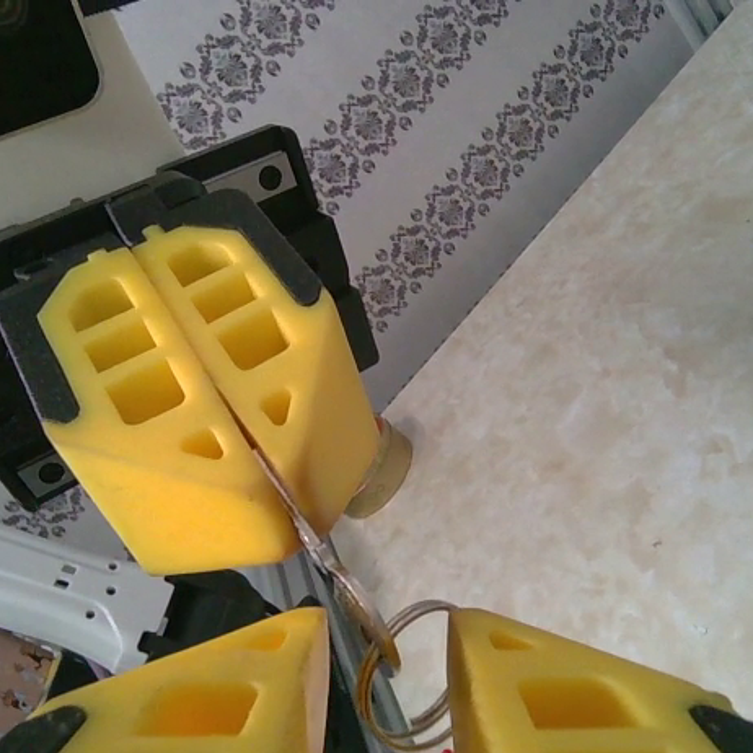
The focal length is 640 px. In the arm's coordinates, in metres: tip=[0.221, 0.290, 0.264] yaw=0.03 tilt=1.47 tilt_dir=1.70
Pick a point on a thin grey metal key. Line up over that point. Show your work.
Thin grey metal key: at (307, 530)
Spot straight below the gripper: (389, 640)
Gap right in the picture ≈ -0.002 m
Gap up in the picture ≈ 0.011 m
Picture right, in the arm's axes = (cos(yaw), sin(yaw)) = (cos(0.03), sin(0.03)) = (1.000, 0.030)
Picture up, in the arm's axes = (-sin(yaw), cos(yaw)) = (-0.030, 1.000)
Move = gap right × picture right + gap up × picture up = -0.002 × (1.000, 0.030) + 0.011 × (-0.030, 1.000) = (-0.002, 0.011) m
Goal = tip + move = (0.221, 0.290) + (-0.002, 0.011) = (0.219, 0.301) m
Distance to move = √((-0.002)² + 0.011²) = 0.011 m
Lined up before the move (within 0.02 m)? 0.011 < 0.02, so yes
